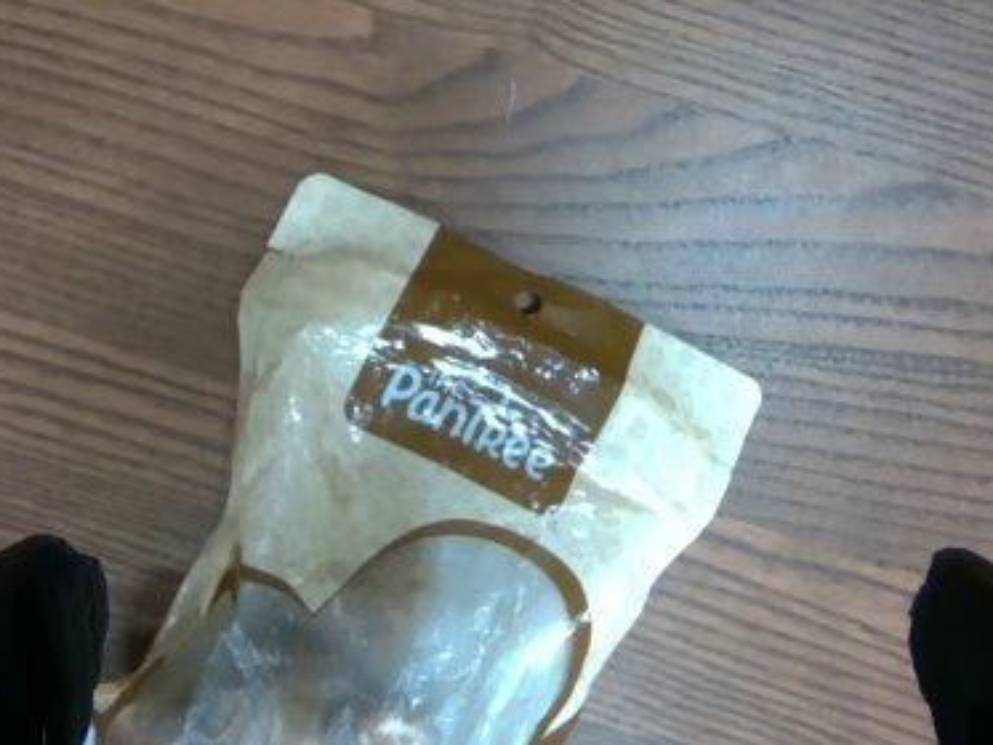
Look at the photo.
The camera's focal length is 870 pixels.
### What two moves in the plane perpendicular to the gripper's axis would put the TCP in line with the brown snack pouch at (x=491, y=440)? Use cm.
0.2 centimeters to the left, 7.9 centimeters down

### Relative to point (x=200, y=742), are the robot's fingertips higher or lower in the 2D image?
higher

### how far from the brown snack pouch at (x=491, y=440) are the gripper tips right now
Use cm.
about 15.6 centimeters

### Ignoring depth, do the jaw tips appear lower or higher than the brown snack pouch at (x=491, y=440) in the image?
lower

